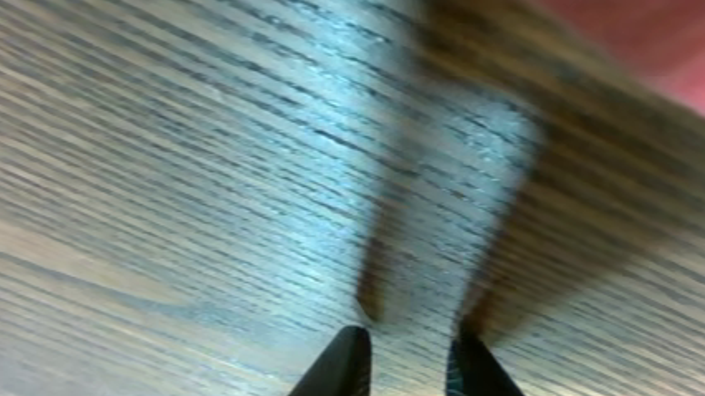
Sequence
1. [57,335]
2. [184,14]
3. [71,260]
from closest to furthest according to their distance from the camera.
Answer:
[184,14] < [71,260] < [57,335]

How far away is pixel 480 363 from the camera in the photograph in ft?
0.252

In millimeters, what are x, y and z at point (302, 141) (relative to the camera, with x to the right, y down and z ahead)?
(-6, -7, 70)

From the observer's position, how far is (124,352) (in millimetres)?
141

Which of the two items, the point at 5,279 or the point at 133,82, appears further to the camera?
the point at 5,279

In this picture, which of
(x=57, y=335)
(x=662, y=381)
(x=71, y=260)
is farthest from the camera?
(x=57, y=335)

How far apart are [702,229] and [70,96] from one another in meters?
0.084

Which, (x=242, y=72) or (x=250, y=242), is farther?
(x=250, y=242)

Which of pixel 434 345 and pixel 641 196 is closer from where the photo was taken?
pixel 641 196

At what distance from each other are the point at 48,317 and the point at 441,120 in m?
0.117

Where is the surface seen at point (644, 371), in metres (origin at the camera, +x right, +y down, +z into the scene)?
(0.049, 0.029, 0.087)

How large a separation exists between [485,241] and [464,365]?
0.019 meters

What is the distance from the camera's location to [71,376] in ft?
0.548

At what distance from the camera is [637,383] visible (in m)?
0.090

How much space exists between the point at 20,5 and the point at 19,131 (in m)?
0.025

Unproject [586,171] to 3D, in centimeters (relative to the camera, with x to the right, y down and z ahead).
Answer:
(2.7, -0.3, 6.0)

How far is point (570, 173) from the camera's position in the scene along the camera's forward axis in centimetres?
6.1

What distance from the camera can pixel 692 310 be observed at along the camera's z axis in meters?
0.072

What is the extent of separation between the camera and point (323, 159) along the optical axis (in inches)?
2.80

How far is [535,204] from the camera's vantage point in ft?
0.218

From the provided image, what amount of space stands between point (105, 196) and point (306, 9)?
0.054m

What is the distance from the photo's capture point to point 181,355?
13.4 cm
